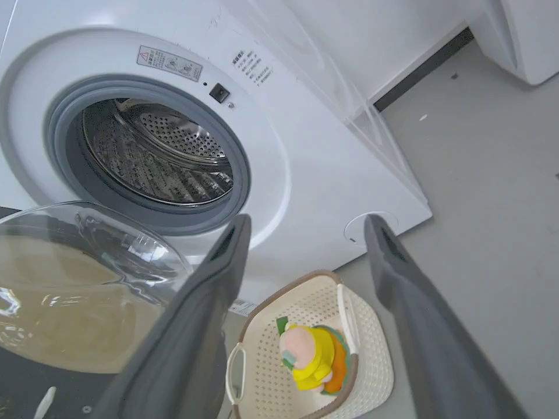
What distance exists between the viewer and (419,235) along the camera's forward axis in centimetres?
59.5

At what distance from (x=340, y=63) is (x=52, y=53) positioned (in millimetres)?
692

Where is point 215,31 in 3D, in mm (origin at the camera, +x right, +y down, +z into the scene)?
(-76, -215, 345)

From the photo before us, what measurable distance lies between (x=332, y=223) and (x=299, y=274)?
0.194 m

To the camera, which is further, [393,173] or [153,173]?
[153,173]

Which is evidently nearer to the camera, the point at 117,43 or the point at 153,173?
the point at 117,43

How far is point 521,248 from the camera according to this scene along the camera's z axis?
0.436m

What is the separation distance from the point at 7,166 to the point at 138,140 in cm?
38.4

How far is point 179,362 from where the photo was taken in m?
0.064

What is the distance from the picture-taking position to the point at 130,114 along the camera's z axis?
84.1cm

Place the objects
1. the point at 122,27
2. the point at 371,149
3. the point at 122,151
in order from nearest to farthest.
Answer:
the point at 122,27 < the point at 371,149 < the point at 122,151

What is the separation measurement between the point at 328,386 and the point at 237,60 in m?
0.548

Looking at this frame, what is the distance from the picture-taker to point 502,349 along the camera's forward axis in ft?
1.293

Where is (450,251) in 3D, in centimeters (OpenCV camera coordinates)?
(33.0, 8.0, 52.7)

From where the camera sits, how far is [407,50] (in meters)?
0.794

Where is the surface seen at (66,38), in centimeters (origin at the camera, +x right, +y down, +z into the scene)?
(-27.3, -21.9, 37.4)

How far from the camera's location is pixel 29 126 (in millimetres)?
468

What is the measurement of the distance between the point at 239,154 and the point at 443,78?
673 mm

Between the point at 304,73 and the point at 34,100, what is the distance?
402mm

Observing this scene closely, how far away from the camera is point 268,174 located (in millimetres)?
517

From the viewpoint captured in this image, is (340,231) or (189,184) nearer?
(340,231)

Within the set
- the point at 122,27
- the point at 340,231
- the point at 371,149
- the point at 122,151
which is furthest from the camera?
the point at 122,151

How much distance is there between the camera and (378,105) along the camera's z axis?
2.949ft
